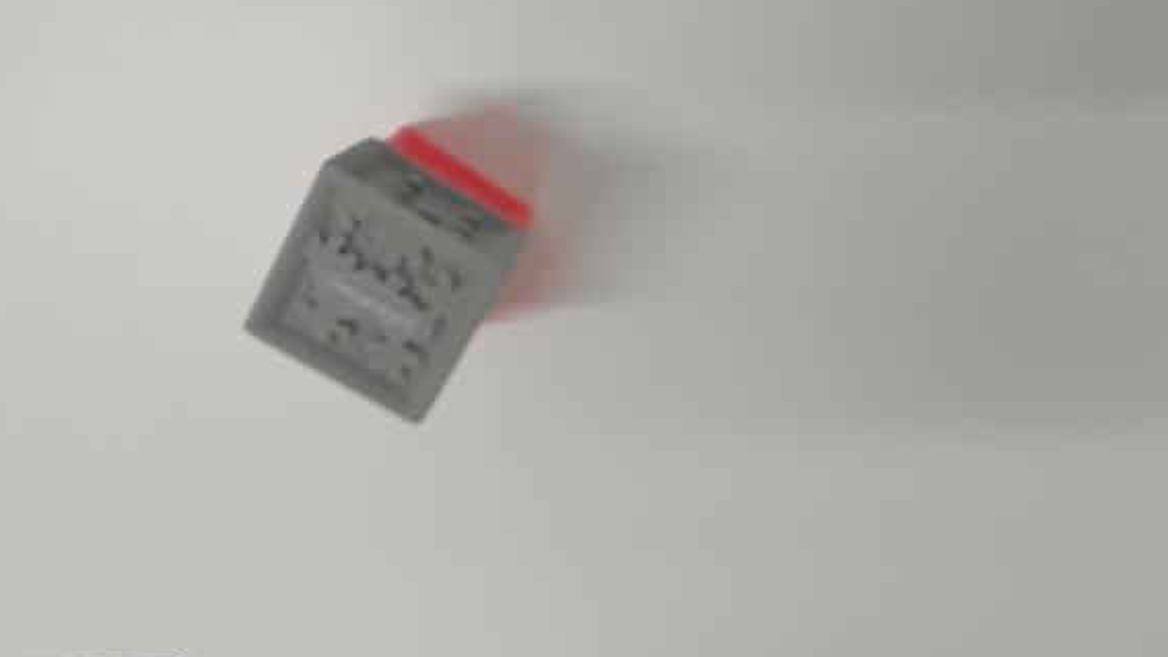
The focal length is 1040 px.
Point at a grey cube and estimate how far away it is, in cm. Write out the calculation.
Position in the image: (386, 279)
Edges: (298, 214), (482, 315)
Apparent size = sqrt((482 - 298)**2 + (315 - 214)**2) = 210 px
Real size ~ 5.5 cm
Distance = focal length * real size / apparent size = 1040 * 5.5 / 210 = 27.2 cm
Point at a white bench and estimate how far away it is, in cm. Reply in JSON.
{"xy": [884, 334], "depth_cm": 39.8}
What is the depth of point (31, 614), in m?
0.448
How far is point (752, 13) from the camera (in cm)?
35.8
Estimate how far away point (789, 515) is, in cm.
42.7
